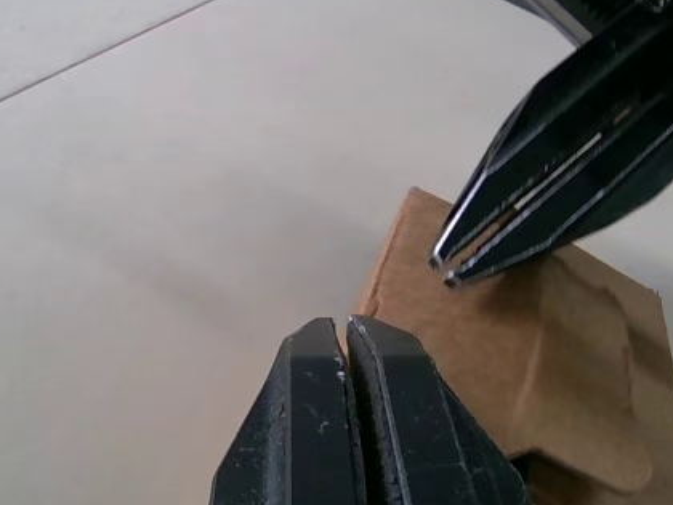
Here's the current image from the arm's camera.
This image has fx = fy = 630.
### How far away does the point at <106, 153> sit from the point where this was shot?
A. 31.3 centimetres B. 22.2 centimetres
B

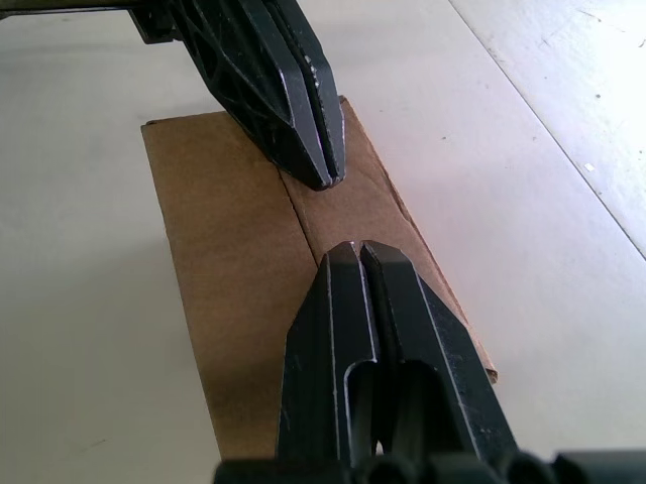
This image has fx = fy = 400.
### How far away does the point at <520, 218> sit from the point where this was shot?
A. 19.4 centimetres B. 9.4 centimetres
A

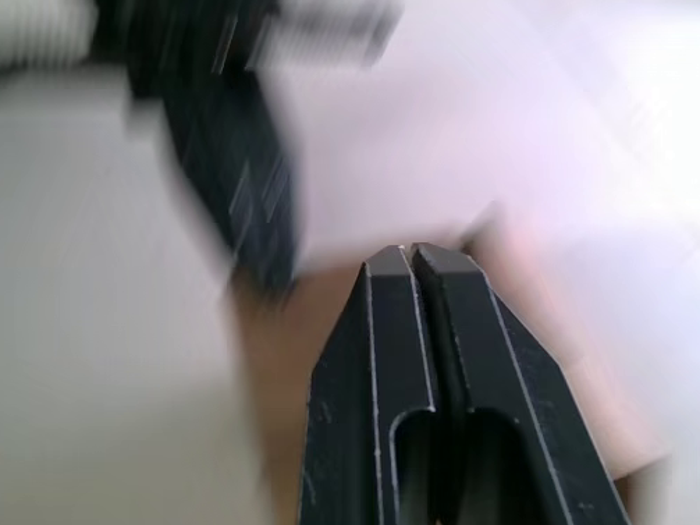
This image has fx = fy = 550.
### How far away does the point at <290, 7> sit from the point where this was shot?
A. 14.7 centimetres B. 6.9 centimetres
A

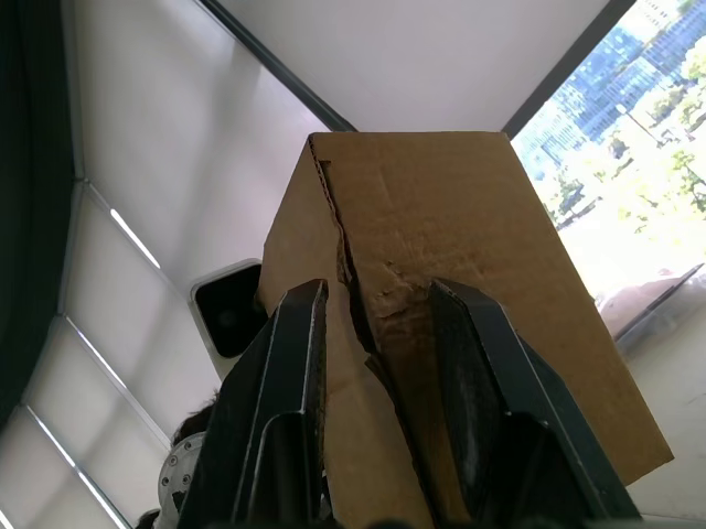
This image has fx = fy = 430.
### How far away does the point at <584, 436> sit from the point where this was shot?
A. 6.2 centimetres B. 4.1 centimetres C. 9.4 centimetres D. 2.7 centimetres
A

